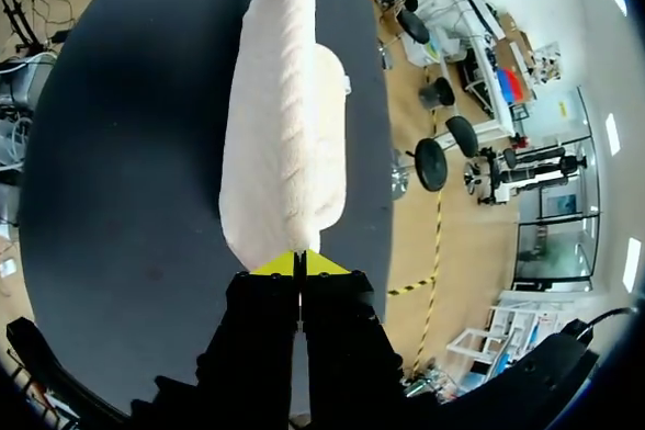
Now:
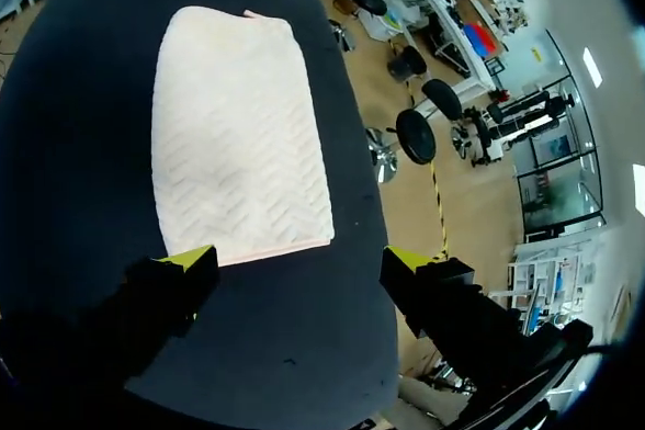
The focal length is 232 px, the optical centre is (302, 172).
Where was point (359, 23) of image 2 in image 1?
[400, 45]
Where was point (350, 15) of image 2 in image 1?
[394, 37]
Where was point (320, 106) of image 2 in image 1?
[363, 129]
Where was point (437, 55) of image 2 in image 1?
[467, 90]
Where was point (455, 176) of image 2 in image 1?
[459, 209]
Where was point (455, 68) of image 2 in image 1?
[482, 106]
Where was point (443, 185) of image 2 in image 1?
[446, 216]
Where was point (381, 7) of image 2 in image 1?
[424, 36]
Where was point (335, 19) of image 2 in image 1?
[379, 36]
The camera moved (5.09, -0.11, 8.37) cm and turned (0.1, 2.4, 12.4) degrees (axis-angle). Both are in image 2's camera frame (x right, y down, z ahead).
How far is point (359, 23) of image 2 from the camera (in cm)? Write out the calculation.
In image 1: (400, 45)
Lens distortion: too large to triangulate
Depth by eye ≈ 171.6 cm
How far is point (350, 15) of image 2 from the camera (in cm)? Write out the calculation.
In image 1: (394, 37)
Lens distortion: too large to triangulate
Depth by eye ≈ 167.1 cm
